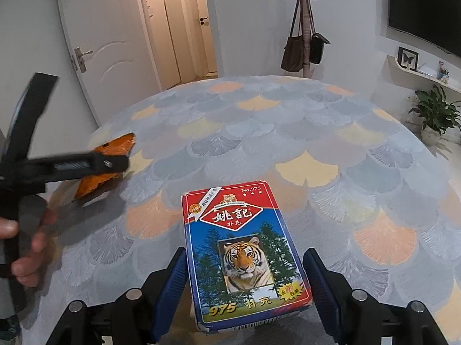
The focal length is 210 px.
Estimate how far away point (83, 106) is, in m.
1.047
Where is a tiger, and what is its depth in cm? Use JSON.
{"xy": [245, 263], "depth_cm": 10.1}
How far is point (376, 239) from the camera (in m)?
0.133
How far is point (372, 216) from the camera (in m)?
0.146
